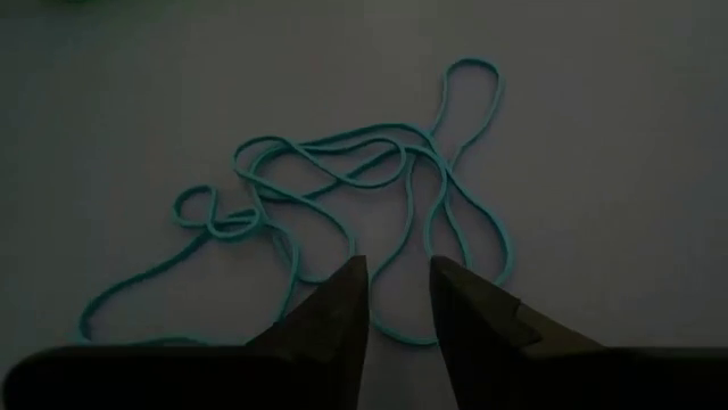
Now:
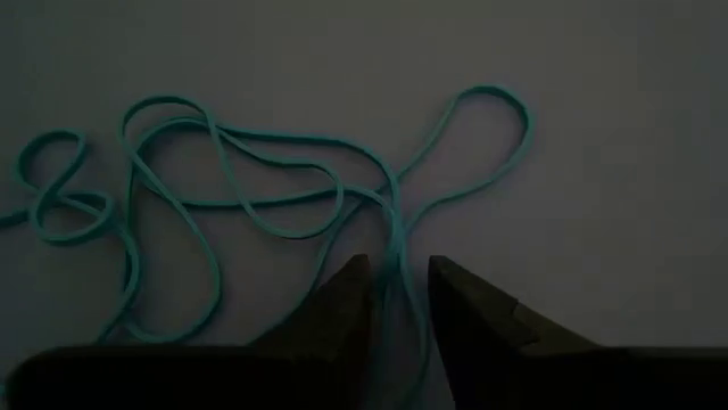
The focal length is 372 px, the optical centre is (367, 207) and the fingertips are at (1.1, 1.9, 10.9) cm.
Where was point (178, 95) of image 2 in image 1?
[266, 132]
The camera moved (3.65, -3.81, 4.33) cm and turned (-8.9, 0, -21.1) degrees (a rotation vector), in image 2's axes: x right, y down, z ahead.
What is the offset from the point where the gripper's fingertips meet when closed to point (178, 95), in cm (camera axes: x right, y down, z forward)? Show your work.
Match in image 1: (266, 132)
Lens distortion: small
With the camera's turn undone = (266, 132) rotated by (8.9, 0, 21.1) degrees = (307, 37)
Parallax in x = 307 − 178 = 129 px
Pixels from centre = 307 − 367 = -60 px
Depth = (focal length × move right − pixels from centre × move ahead) ÷ parallax = (372 × 3.65 − (-60) × 4.33) ÷ 129 = (1357.8 − (-259.8)) ÷ 129 = 1617.6 ÷ 129 = 12.5 cm
Right of the camera = (x − centre x) × depth ÷ focal length = (178 − 367) × 12.5 ÷ 372 = -6.4 cm
Down from the camera = (y − centre y) × depth ÷ focal length = (95 − 207) × 12.5 ÷ 372 = -3.8 cm
Offset = (right, down, depth) − fingertips = (-6.4, -3.8, 12.5) − (1.1, 1.9, 10.9) = (-7.5, -5.7, 1.6) cm
Would the fingertips close on that exact spot? no
